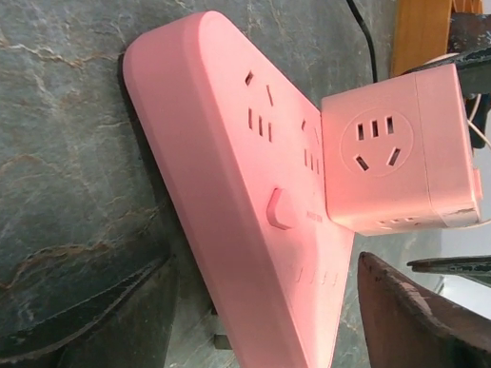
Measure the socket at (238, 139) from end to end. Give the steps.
Physical size ≈ 13.1 cm
Opposite edges: (189, 16), (329, 367)
Size in the image = √((329 - 189)² + (367 - 16)²) = 378 px
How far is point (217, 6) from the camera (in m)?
0.167
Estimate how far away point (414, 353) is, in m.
0.089
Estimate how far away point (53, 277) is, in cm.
11.4
